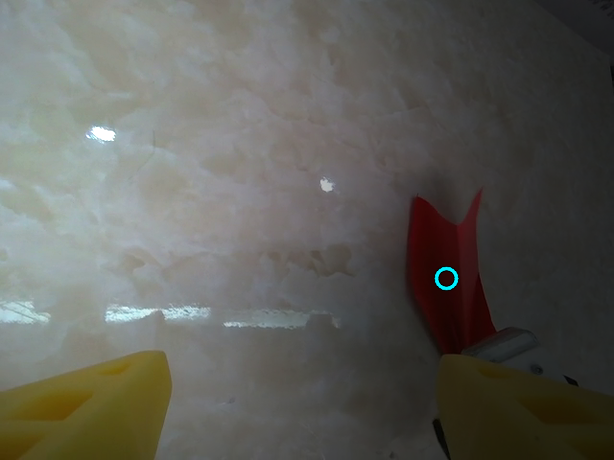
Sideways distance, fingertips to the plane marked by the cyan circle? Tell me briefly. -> Approximately 13.4 centimetres to the right.
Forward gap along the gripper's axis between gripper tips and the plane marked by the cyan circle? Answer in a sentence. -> I'd say 23.1 centimetres.
